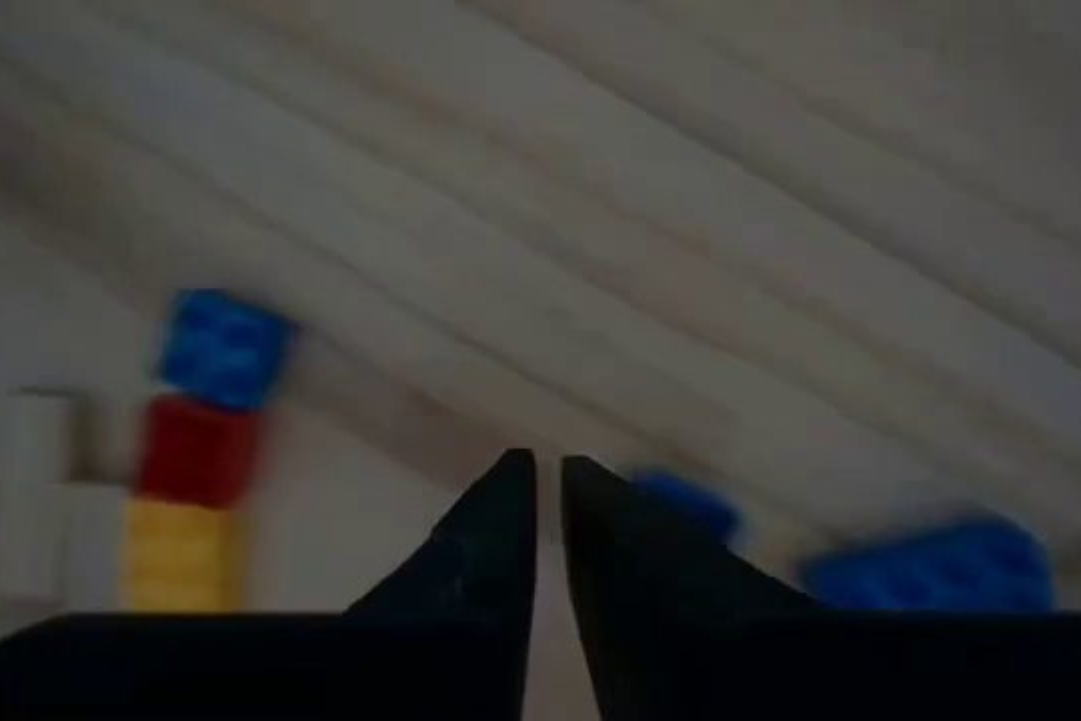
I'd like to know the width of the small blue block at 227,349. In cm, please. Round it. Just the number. 4
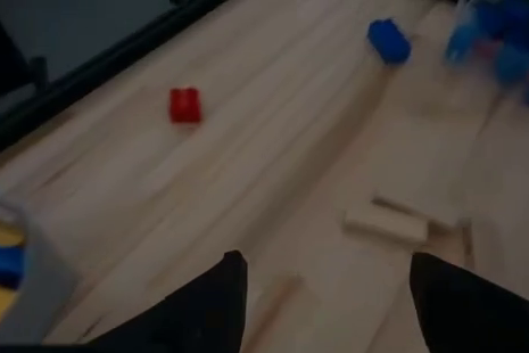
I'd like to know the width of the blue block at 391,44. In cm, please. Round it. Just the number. 4
